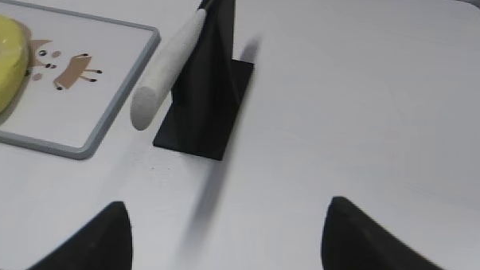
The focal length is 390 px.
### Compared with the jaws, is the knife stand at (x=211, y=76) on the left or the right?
Looks like left.

